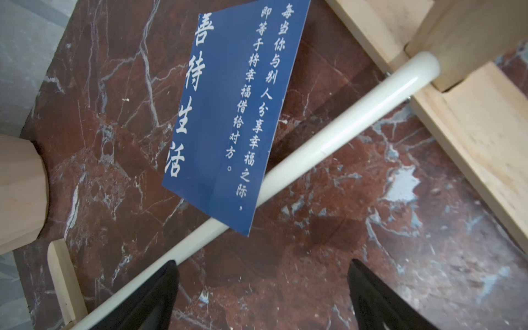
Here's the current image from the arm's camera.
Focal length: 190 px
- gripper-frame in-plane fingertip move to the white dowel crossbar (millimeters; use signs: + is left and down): [-70, -85]
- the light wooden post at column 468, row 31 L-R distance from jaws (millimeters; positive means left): -65
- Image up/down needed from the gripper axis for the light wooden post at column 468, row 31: up
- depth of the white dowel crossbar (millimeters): 83
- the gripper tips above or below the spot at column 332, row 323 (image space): above
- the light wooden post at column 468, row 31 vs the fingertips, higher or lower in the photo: higher
